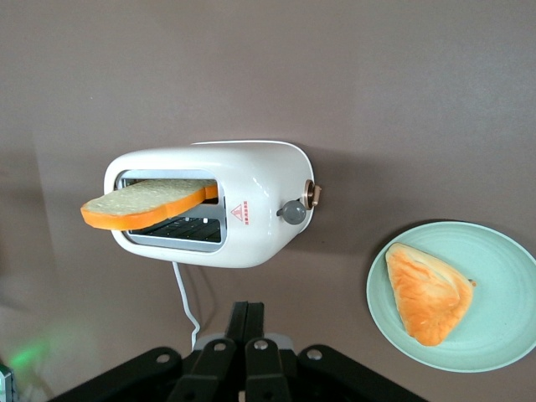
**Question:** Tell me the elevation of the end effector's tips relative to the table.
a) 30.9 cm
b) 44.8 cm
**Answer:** a)

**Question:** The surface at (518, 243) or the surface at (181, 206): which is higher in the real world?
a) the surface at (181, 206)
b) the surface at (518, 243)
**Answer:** a)

